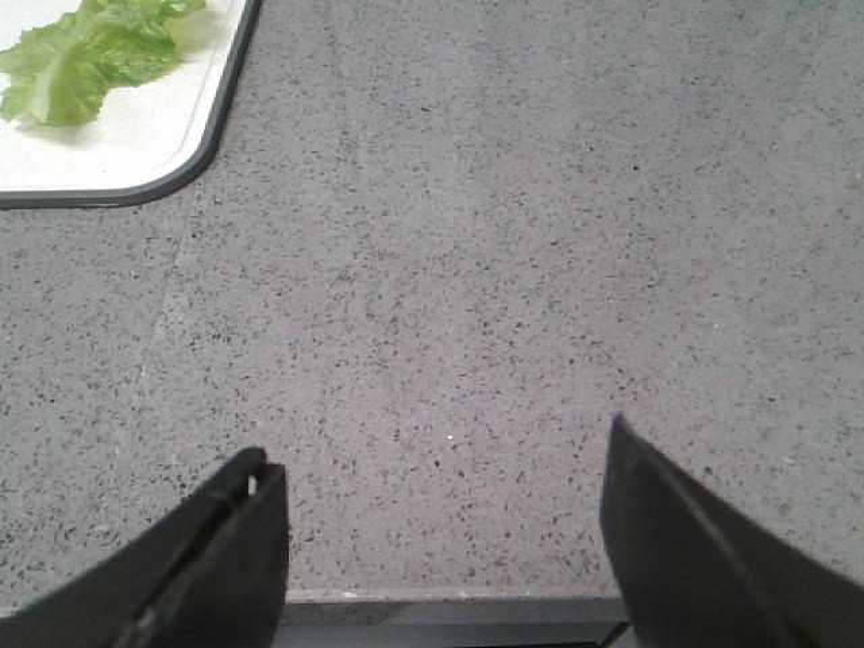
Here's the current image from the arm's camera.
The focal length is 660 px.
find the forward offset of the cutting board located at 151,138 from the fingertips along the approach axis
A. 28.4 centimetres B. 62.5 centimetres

A

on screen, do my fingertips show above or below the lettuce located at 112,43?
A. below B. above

A

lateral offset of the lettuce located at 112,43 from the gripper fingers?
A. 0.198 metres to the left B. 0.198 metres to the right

A

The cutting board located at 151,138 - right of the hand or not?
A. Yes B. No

B

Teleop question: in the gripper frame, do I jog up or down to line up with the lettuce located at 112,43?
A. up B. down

A

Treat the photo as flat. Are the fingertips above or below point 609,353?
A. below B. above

A

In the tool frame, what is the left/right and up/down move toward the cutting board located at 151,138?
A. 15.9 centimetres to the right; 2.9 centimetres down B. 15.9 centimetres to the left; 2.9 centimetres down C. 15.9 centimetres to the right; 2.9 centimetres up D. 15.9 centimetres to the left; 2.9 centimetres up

D

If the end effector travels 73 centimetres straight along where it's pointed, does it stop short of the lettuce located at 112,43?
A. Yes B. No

B

